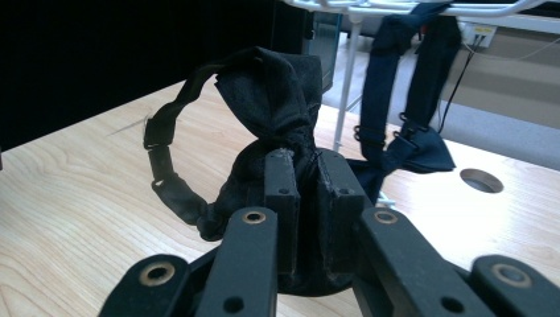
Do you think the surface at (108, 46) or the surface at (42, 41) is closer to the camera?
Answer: The surface at (42, 41)
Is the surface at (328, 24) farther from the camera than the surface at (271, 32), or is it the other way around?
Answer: The surface at (328, 24)
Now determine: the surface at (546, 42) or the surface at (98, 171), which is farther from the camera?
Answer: The surface at (546, 42)
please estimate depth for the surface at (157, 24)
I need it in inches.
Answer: 46.5 inches
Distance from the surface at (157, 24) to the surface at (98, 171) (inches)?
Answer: 41.1 inches
